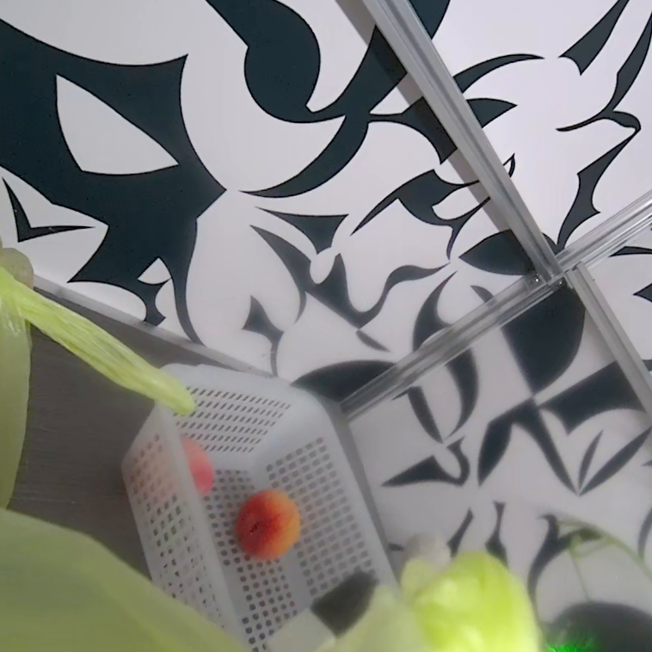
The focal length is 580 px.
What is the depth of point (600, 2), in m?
0.576
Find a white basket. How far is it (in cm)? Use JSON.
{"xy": [262, 428], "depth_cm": 66.9}
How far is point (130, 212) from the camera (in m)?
0.576
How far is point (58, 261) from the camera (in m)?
0.587
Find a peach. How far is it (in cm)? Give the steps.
Pixel: (267, 518)
Edges: (244, 502), (290, 548)
Span in the image = √((290 - 244)² + (548 - 502)²) = 65 px
Actual span ≈ 6.6 cm
Distance from the camera = focal length × actual span / span in the image = 580 × 6.6 / 65 = 58.9 cm
